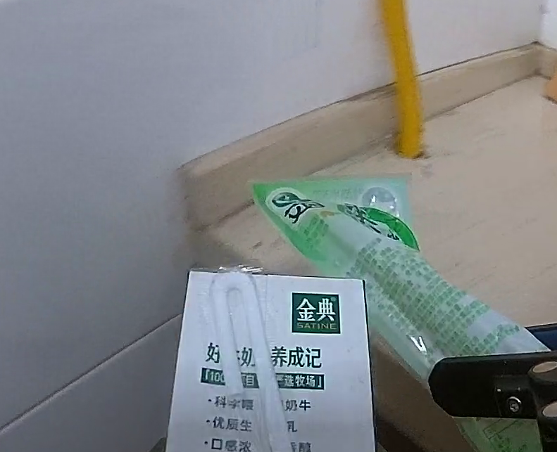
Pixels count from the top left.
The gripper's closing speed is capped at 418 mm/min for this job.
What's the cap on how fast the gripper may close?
The gripper's closing speed is capped at 418 mm/min.
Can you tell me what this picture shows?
A white and green carton with a straw attached stands beside a clear plastic package with green print, with a dark gripper part at the right and a yellow pipe against a pale wall behind.
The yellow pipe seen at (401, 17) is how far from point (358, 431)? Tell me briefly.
Estimated: 34.2 centimeters.
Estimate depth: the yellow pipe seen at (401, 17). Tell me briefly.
37.6 centimeters from the camera.
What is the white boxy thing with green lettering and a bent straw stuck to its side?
A Satine milk carton
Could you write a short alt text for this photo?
A white drink carton and a green-printed plastic package near a gripper, in a corner by a wall.
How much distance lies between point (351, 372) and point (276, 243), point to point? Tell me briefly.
Roughly 19.7 centimeters in a straight line.
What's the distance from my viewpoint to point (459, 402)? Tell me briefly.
Maybe 13.5 centimeters.
